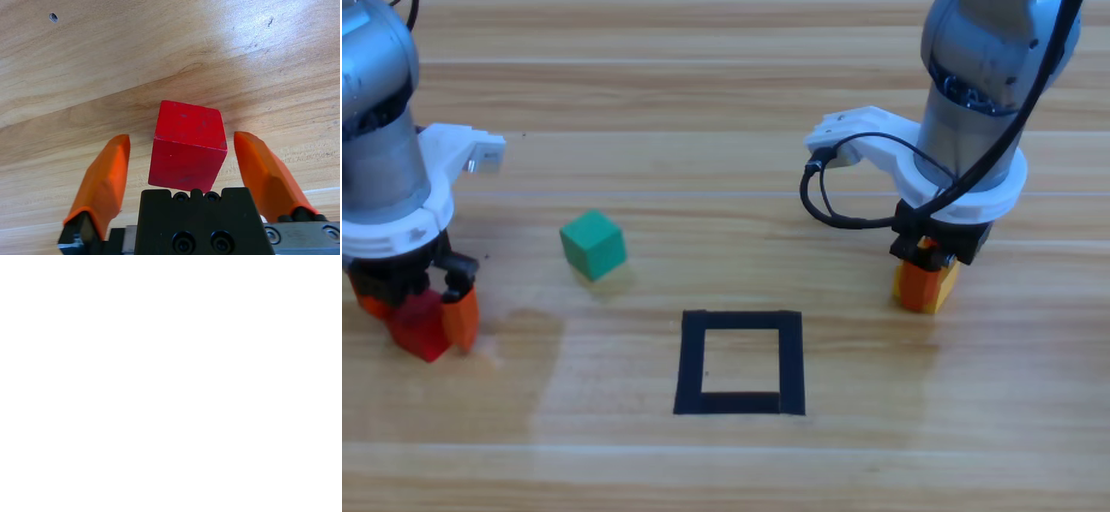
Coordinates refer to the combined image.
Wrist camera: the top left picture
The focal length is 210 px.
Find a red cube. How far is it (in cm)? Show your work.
Position in the image: (187, 146)
Opposite edges: (153, 141), (226, 153)
Span in pixels = sqrt((226 - 153)^2 + (153 - 141)^2) = 74 px
Actual span: about 4.0 cm
Depth = focal length * actual span / span in pixels = 210 * 4.0 / 74 = 11.4 cm
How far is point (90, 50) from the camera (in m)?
0.123
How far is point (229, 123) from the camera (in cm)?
14.8
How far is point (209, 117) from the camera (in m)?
0.131
